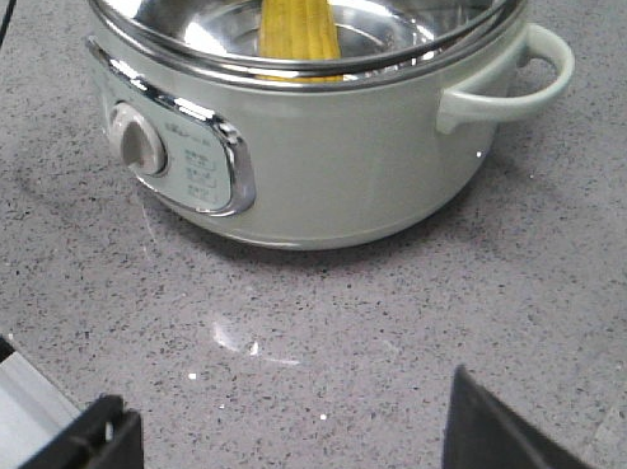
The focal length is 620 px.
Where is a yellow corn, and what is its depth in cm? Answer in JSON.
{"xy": [298, 28], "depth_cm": 36.4}
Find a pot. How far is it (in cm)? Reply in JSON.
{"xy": [275, 153], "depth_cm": 29.4}
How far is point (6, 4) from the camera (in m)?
0.551
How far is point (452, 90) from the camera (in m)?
0.284
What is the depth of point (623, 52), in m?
0.495
